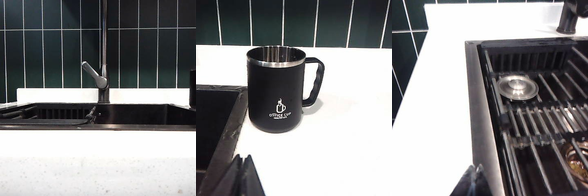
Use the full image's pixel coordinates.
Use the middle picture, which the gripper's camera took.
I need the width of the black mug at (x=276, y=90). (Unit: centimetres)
11.4 centimetres.
